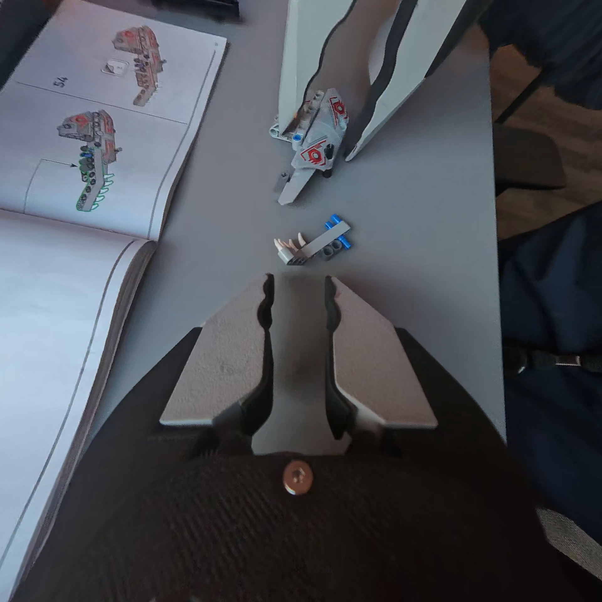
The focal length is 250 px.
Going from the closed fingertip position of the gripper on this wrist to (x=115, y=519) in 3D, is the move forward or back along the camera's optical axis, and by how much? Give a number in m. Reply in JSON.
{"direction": "back", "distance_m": 0.108}

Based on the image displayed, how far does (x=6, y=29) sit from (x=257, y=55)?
0.168 meters

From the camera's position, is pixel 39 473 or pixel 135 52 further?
pixel 135 52

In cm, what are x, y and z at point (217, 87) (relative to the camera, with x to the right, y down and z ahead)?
(-6.7, -17.0, 20.2)

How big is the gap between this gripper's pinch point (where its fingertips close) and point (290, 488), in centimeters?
11.5

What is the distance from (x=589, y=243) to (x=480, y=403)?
0.169 metres

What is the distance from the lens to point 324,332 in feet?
0.529

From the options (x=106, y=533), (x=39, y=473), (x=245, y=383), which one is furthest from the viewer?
(x=39, y=473)

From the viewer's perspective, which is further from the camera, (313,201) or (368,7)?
(368,7)

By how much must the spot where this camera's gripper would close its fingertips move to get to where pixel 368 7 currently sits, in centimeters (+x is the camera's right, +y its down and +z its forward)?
(7.1, -29.0, 11.0)

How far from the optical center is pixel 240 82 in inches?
8.15

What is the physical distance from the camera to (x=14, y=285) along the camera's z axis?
0.408ft

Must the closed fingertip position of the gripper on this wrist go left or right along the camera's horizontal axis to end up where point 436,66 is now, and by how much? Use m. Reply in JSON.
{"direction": "right", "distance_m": 0.079}

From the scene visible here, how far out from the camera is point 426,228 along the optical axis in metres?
0.197

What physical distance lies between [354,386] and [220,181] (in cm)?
16.8

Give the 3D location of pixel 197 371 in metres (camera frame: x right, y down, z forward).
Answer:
(-0.031, 0.021, 0.077)

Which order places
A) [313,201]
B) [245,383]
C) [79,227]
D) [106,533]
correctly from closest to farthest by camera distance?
1. [106,533]
2. [245,383]
3. [79,227]
4. [313,201]

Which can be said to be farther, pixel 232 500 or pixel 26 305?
pixel 26 305

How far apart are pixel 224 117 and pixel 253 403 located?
0.216 metres

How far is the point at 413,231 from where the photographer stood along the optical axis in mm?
194

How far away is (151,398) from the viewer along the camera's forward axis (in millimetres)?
69

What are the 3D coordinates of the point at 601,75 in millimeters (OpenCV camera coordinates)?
(289, -217, 243)

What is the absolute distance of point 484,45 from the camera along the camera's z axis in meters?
0.277

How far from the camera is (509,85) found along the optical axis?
4.647 ft

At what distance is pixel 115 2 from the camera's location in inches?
8.19

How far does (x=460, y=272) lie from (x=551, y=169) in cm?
33.4

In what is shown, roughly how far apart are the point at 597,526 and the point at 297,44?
1.277 ft
